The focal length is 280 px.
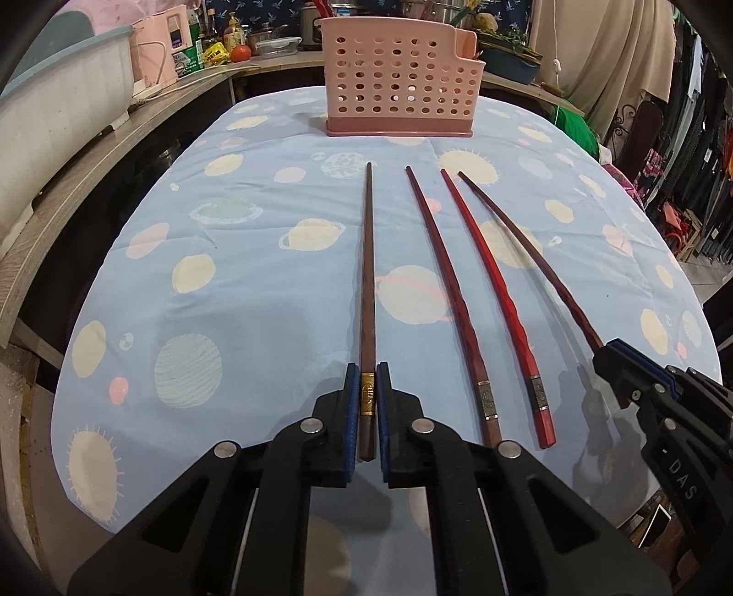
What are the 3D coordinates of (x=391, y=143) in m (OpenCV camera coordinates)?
(0.025, -0.165, 0.270)

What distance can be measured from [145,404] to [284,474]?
12.3cm

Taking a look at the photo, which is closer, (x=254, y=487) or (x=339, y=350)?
(x=254, y=487)

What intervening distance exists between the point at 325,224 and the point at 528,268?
14.7 cm

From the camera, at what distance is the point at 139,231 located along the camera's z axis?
0.636ft

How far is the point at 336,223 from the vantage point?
194 millimetres

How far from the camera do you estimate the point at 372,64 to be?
21.5 cm

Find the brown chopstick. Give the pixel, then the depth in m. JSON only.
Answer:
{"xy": [368, 284], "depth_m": 0.160}

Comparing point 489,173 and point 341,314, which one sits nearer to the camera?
point 341,314

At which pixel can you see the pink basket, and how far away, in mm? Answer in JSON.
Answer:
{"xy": [394, 81], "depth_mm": 233}

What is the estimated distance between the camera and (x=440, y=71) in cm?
22.5

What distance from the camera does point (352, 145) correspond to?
0.871ft

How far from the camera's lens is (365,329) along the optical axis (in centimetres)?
14.3

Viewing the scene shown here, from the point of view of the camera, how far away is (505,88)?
62.3cm

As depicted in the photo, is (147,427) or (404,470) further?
(147,427)

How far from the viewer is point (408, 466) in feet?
0.21

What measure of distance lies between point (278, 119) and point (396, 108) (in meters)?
0.17

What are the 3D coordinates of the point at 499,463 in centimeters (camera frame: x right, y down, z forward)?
(3.3, 4.2, 5.7)

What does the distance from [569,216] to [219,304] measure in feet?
1.00
